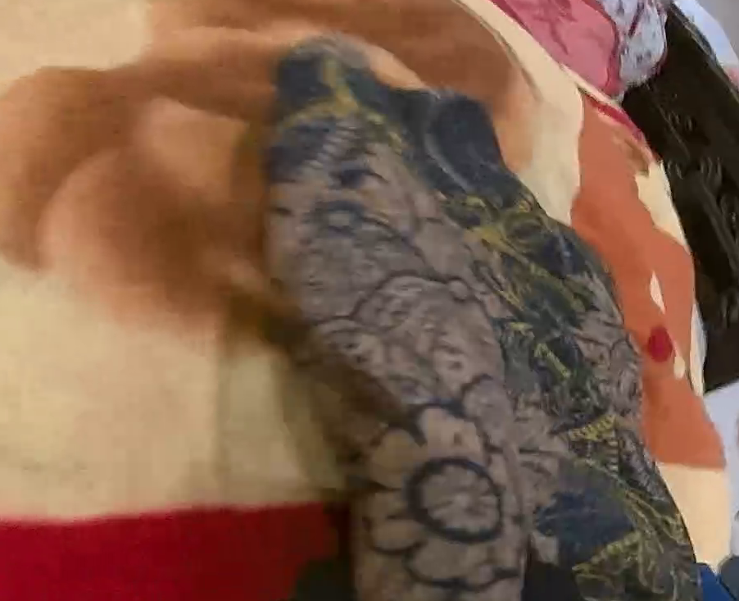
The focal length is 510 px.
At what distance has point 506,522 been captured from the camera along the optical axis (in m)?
0.082

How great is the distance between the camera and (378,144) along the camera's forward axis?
0.405ft

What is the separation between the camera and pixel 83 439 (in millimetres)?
83

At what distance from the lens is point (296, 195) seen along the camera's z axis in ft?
0.370

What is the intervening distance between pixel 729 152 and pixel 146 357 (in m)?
1.201

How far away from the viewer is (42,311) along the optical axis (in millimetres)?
88

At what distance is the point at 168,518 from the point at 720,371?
3.405 feet

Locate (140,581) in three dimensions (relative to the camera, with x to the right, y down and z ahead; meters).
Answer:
(-0.046, 0.051, 0.078)

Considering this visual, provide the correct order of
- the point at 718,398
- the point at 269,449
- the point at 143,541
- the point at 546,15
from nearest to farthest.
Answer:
the point at 143,541 < the point at 269,449 < the point at 718,398 < the point at 546,15

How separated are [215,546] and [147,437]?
2.6 centimetres

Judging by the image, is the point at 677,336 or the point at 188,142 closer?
the point at 188,142

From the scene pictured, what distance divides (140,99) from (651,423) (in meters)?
0.344

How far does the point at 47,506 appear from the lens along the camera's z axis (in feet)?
0.242

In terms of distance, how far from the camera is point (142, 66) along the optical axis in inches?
4.66

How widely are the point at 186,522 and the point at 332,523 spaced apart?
0.034m

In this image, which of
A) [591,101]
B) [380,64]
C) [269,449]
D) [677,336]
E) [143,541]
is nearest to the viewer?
[143,541]

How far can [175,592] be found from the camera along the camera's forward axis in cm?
8.0

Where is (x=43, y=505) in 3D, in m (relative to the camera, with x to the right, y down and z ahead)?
(-0.062, 0.034, 0.073)

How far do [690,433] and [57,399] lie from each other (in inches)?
16.16

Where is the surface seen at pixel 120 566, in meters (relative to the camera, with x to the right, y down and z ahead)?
(-0.049, 0.047, 0.077)

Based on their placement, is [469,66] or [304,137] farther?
[469,66]

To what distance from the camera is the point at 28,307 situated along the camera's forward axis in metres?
0.087

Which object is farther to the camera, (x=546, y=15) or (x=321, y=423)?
(x=546, y=15)
